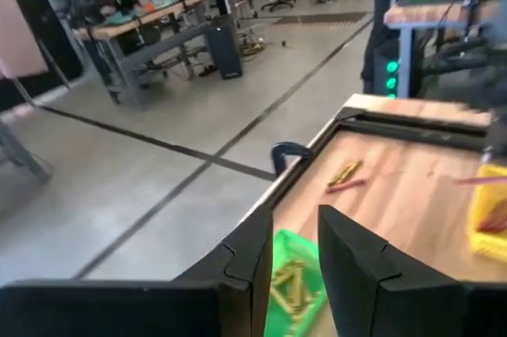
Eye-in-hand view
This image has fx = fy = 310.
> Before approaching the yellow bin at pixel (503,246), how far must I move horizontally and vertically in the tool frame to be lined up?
0.292 m right; 0.178 m down
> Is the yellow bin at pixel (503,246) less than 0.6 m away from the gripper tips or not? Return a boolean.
true
